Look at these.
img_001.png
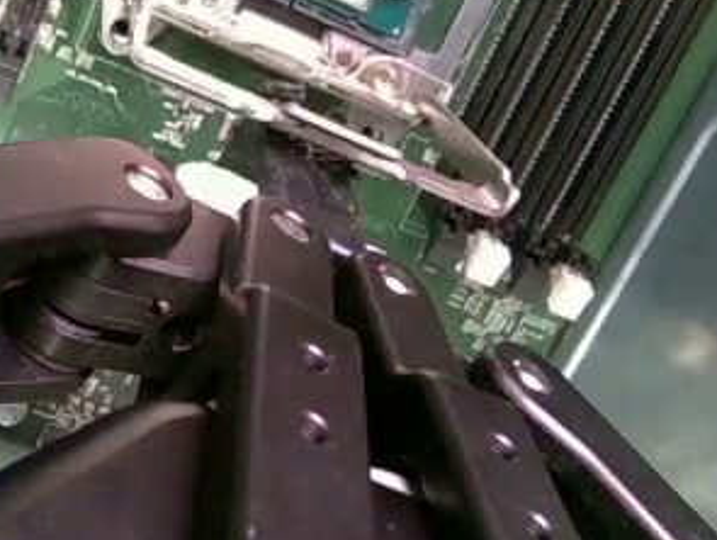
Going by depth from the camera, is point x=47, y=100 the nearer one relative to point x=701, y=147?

yes

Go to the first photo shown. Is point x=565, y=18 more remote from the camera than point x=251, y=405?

yes

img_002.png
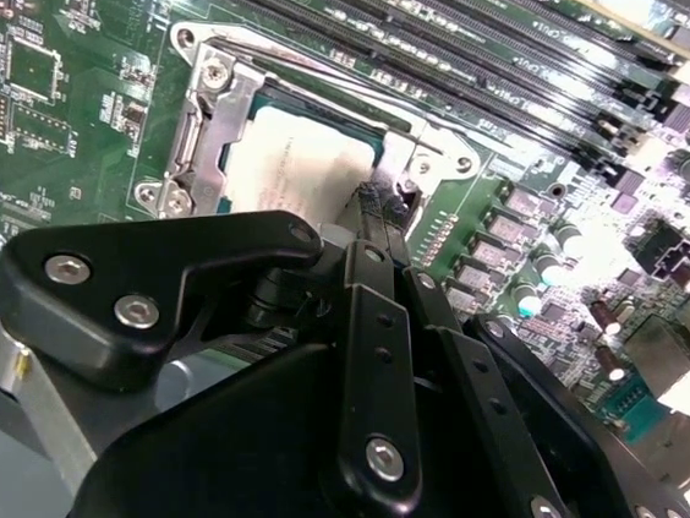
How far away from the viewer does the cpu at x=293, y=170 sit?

approx. 153 millimetres

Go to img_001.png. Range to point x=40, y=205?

approx. 95 millimetres

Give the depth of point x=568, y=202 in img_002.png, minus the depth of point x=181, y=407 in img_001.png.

72 millimetres

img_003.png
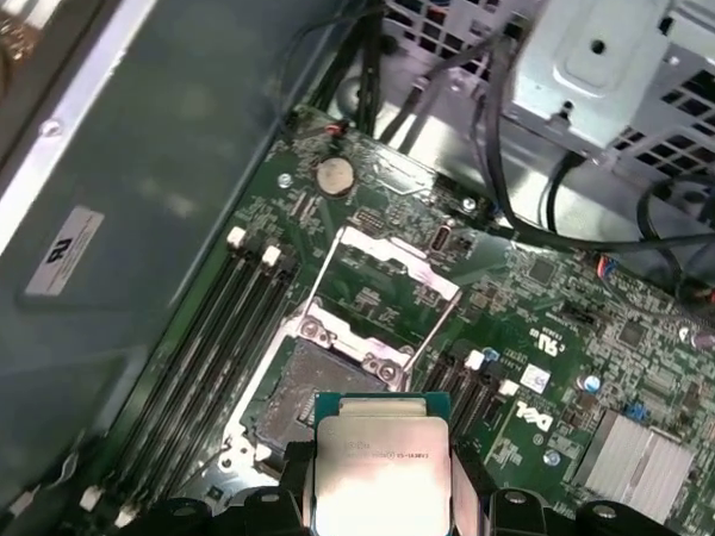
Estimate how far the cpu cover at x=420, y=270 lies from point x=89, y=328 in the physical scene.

approx. 157 millimetres

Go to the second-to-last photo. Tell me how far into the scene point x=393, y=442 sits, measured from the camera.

approx. 66 millimetres

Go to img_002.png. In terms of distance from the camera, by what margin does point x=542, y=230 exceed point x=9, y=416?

approx. 90 millimetres

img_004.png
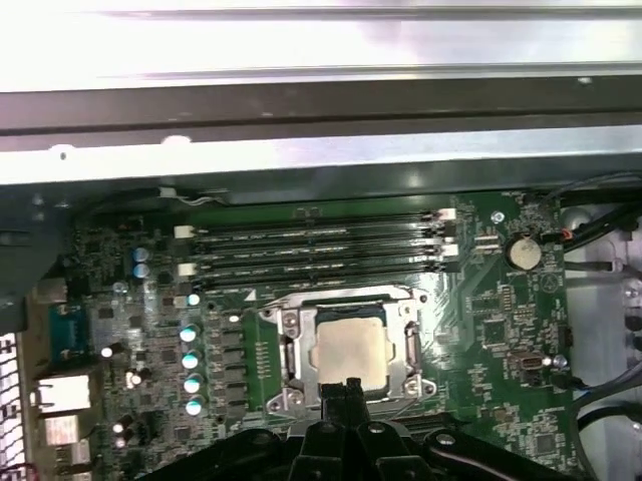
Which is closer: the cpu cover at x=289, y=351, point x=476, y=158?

point x=476, y=158

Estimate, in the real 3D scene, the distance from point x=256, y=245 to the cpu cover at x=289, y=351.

approx. 64 millimetres

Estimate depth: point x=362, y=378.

approx. 230 millimetres

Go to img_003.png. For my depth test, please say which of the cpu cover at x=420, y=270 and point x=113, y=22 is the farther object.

the cpu cover at x=420, y=270

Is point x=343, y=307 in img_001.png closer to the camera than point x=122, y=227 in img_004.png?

yes

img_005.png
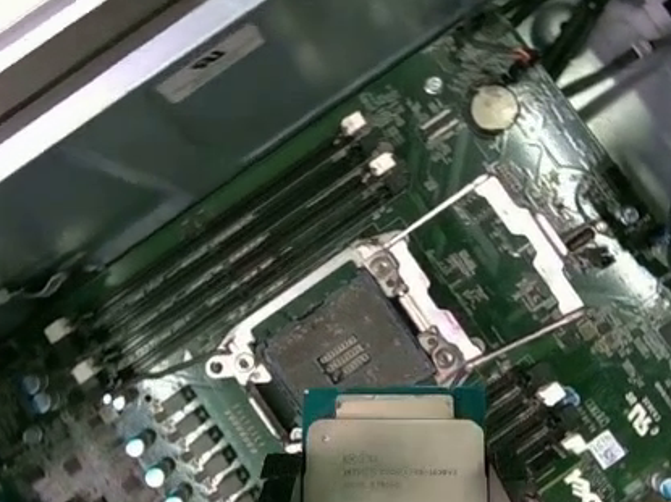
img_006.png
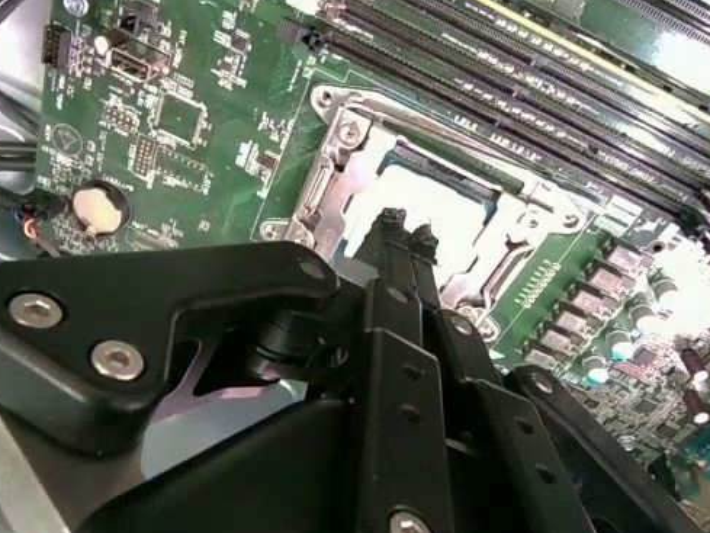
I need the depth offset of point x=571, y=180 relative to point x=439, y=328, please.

approx. 71 millimetres

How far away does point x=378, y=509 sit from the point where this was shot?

approx. 62 millimetres

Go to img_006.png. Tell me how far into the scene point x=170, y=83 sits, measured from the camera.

approx. 201 millimetres

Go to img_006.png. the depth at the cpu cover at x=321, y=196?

approx. 207 millimetres

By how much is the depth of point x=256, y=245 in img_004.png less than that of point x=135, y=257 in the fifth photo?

48 millimetres

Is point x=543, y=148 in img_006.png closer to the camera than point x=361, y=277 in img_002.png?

no

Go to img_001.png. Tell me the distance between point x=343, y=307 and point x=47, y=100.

approx. 96 millimetres

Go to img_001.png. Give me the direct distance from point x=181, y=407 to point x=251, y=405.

approx. 10 millimetres

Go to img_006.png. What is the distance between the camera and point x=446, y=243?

approx. 206 millimetres

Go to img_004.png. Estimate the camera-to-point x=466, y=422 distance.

approx. 245 millimetres

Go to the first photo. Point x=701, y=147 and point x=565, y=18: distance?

approx. 41 millimetres

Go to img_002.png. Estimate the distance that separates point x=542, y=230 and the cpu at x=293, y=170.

approx. 86 millimetres

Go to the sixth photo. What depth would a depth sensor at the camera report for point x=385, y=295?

approx. 118 millimetres

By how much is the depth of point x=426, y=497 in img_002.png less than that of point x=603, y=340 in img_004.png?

202 millimetres

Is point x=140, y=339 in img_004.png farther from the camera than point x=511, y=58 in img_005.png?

no

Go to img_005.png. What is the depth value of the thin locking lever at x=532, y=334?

approx. 271 millimetres

